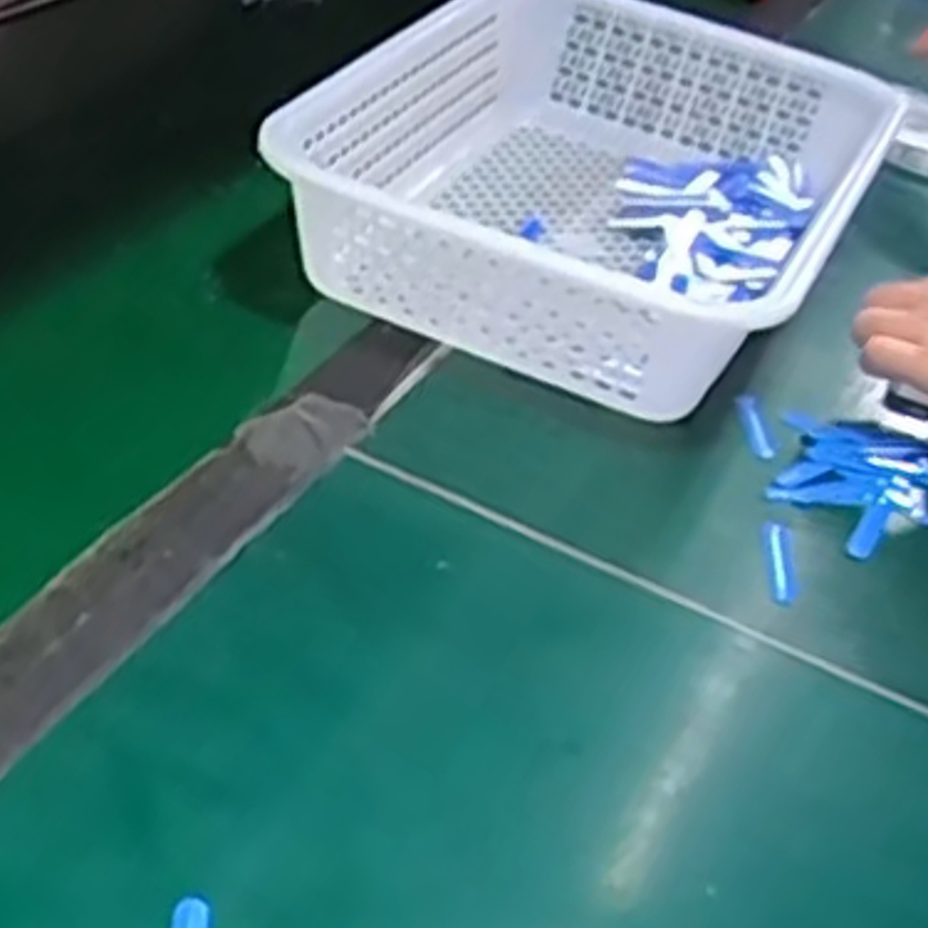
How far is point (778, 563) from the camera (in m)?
0.610
